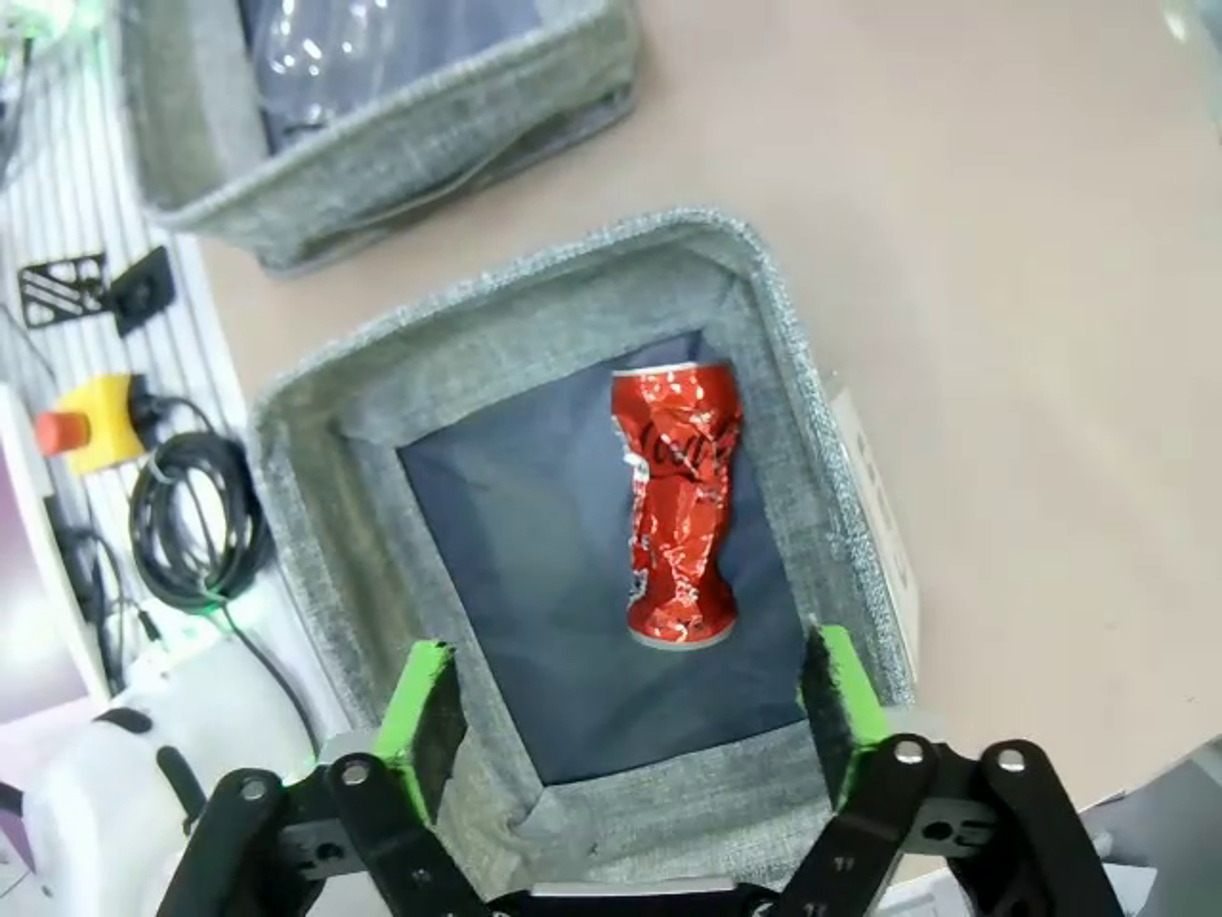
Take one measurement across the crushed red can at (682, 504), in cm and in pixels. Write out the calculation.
Actual size ≈ 11.6 cm
Endpoints: (673, 366), (693, 646)
Size in the image = √((693 − 673)² + (646 − 366)²) = 281 px
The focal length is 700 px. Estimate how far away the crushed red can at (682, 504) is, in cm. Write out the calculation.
Distance from the camera = focal length × actual size / size in the image = 700 × 11.6 / 281 = 28.9 cm
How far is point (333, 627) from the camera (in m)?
0.274
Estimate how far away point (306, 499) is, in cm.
28.0
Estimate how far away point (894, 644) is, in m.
0.248
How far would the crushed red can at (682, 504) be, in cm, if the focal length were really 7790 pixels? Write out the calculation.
Distance from the camera = focal length × actual size / size in the image = 7790 × 11.6 / 281 = 321.6 cm
